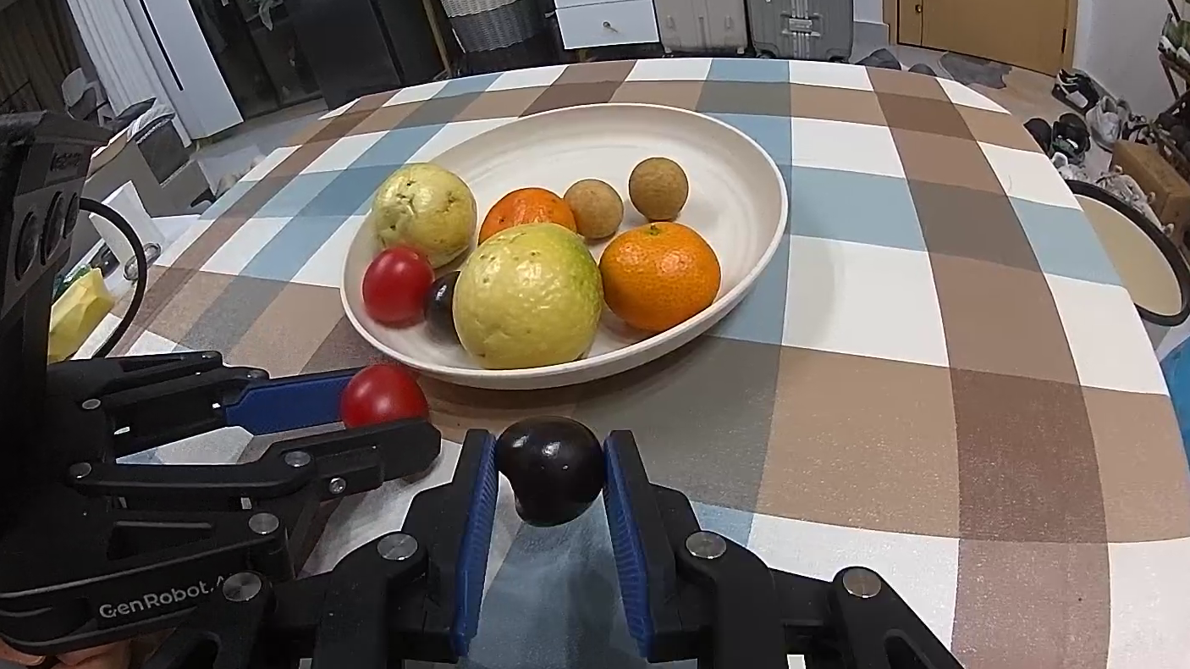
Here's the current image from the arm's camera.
To pick up the plum @ (552, 471), how wide is it across? 22 millimeters
